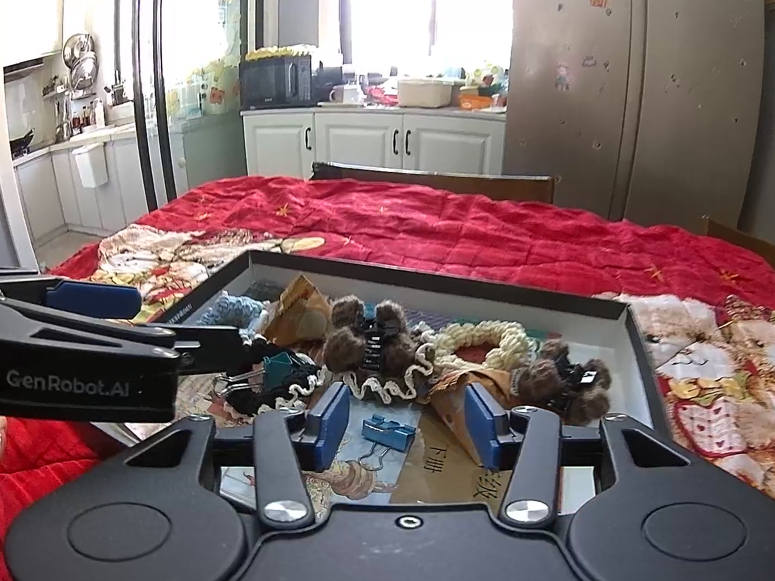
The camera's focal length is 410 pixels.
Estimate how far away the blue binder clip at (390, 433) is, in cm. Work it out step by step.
Real size ≈ 2.9 cm
Opposite edges: (362, 424), (413, 441)
Size in pixels = √((413 − 362)² + (441 − 424)²) = 54 px
Depth = focal length × real size / size in pixels = 410 × 2.9 / 54 = 22.0 cm
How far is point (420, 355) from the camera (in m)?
0.238
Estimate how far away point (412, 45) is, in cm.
195.0
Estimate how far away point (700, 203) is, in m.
1.128
